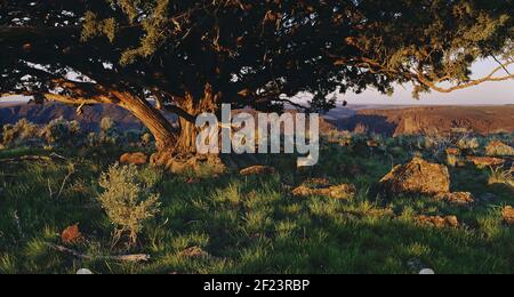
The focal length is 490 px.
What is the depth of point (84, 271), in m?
5.451
